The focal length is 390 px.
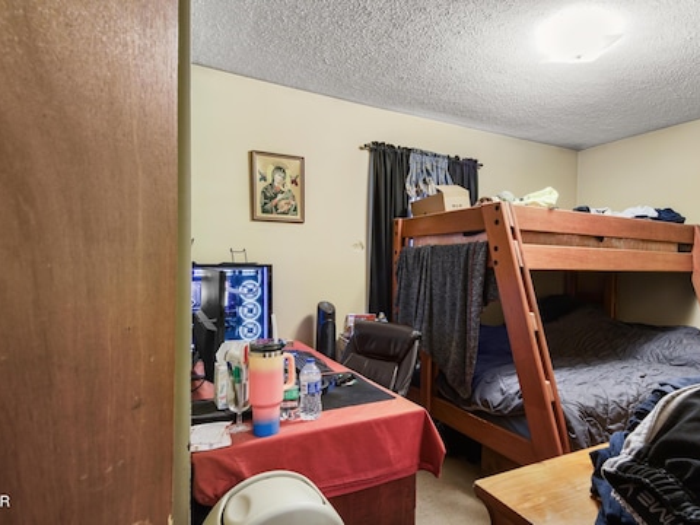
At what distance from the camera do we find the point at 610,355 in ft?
9.63

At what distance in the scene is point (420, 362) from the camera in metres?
2.66

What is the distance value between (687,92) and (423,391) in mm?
2825

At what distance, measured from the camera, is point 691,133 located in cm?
308

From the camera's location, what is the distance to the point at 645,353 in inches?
111

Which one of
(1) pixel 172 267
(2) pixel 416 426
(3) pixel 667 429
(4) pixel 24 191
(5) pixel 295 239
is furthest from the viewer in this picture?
(5) pixel 295 239

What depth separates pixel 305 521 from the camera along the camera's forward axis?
80 cm

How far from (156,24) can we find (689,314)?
4.19 m

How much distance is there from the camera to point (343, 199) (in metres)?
3.12

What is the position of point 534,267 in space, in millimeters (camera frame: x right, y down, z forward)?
(1006, 28, 2033)

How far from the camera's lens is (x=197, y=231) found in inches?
106

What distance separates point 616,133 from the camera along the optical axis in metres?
3.48

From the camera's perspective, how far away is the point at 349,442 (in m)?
1.31

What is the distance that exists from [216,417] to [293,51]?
81.1 inches

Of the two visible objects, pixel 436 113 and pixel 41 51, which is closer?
pixel 41 51

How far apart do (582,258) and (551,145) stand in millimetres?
2209

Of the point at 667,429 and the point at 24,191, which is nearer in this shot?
the point at 24,191

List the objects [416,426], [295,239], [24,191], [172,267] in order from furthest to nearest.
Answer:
1. [295,239]
2. [416,426]
3. [172,267]
4. [24,191]

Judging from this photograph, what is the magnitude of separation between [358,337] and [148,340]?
1.83m

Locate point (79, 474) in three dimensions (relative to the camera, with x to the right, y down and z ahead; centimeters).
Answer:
(-28, 22, 44)

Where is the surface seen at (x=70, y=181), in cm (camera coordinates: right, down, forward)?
(-29, -8, 44)

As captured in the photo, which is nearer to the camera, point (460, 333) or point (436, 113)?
point (460, 333)

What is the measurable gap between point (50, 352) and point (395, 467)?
122cm
